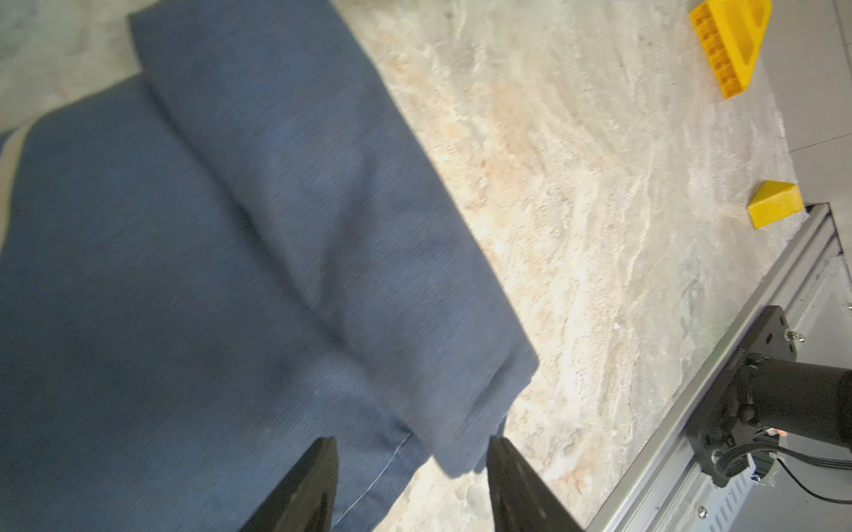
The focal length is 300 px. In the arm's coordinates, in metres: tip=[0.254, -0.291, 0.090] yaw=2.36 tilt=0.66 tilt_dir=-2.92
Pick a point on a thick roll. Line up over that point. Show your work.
Thick roll: at (346, 229)
Where the gripper would land: (366, 380)
Error right in the picture ≈ -0.017 m
Error up in the picture ≈ 0.071 m
Picture right, in the arm's axes = (cos(yaw), sin(yaw)) = (cos(2.36), sin(2.36)) = (-0.710, 0.704)
Picture up, in the arm's axes = (-sin(yaw), cos(yaw)) = (-0.704, -0.710)
Move = error right × picture right + error up × picture up = -0.017 × (-0.710, 0.704) + 0.071 × (-0.704, -0.710) = (-0.038, -0.062) m
New position = tip + move = (0.254, -0.291) + (-0.038, -0.062) = (0.216, -0.353) m
Distance to move = √((-0.038)² + (-0.062)²) = 0.073 m
Lined up before moving (within 0.02 m)? 0.073 ≥ 0.02, so no
